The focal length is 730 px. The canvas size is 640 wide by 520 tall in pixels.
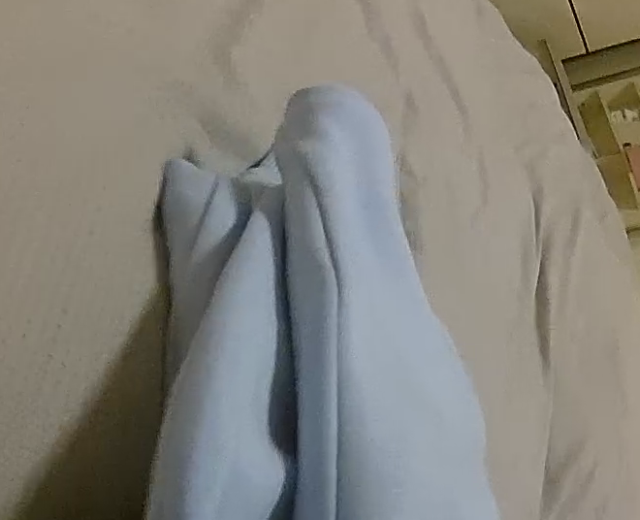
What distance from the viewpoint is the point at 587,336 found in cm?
78.9

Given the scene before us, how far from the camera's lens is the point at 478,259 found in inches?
22.73

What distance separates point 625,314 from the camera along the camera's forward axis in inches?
37.24

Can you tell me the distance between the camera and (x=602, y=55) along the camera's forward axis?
7.675ft

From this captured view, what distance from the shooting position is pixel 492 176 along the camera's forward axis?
2.311 ft

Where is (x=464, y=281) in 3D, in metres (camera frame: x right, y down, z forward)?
(0.106, 0.014, 0.519)

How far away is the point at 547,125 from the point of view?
3.661 ft

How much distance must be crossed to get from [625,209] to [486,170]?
4.969 ft

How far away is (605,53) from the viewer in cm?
234.6

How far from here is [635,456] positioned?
0.819m

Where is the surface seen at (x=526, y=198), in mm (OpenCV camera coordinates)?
(240, -78, 820)

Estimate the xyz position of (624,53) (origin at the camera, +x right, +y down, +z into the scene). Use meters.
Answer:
(1.062, -0.766, 2.320)

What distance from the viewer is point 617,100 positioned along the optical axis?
2.261 m
